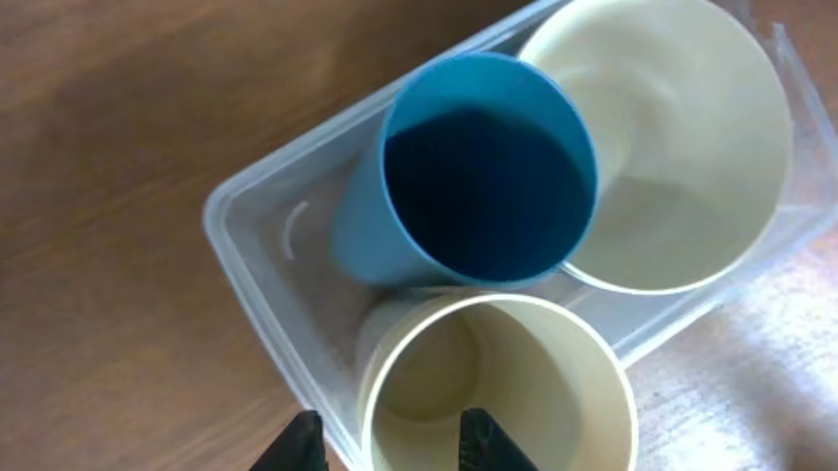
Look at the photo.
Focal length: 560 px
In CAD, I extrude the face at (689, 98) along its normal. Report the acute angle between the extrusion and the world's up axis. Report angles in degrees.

65

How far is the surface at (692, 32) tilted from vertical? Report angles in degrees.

25

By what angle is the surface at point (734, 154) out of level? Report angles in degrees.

60

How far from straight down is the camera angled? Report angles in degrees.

9

